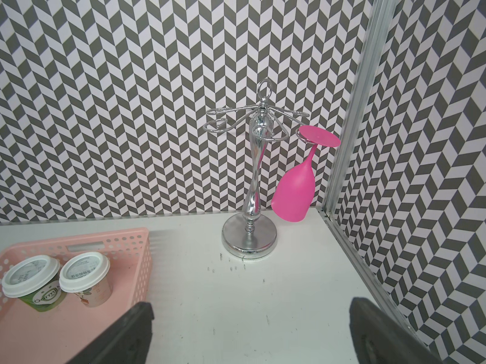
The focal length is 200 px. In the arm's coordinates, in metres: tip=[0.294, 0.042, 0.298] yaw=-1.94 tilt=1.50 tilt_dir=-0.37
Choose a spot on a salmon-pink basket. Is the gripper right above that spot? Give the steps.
Salmon-pink basket: pixel (38, 340)
Spot straight below the gripper: below the picture
Gap right in the picture ≈ -0.325 m
Gap up in the picture ≈ 0.110 m
Picture right, in the arm's axes = (cos(yaw), sin(yaw)) = (cos(-1.94), sin(-1.94)) = (-0.361, -0.933)
Picture up, in the arm's axes = (-sin(yaw), cos(yaw)) = (0.933, -0.361)
Move = gap right × picture right + gap up × picture up = -0.325 × (-0.361, -0.933) + 0.110 × (0.933, -0.361) = (0.220, 0.264) m
New position = tip + move = (0.294, 0.042) + (0.220, 0.264) = (0.514, 0.306) m
Length of the move = √(0.220² + 0.264²) = 0.344 m
Lined up (within 0.02 m)? 0.344 ≥ 0.02, so no
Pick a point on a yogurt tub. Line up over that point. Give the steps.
Yogurt tub: pixel (84, 272)
Spot straight below the gripper: below the picture
Gap right in the picture ≈ -0.271 m
Gap up in the picture ≈ 0.182 m
Picture right, in the arm's axes = (cos(yaw), sin(yaw)) = (cos(-1.94), sin(-1.94)) = (-0.361, -0.933)
Picture up, in the arm's axes = (-sin(yaw), cos(yaw)) = (0.933, -0.361)
Move = gap right × picture right + gap up × picture up = -0.271 × (-0.361, -0.933) + 0.182 × (0.933, -0.361) = (0.268, 0.187) m
New position = tip + move = (0.294, 0.042) + (0.268, 0.187) = (0.562, 0.229) m
Length of the move = √(0.268² + 0.187²) = 0.327 m
Lined up to begin with (within 0.02 m)? 0.327 ≥ 0.02, so no
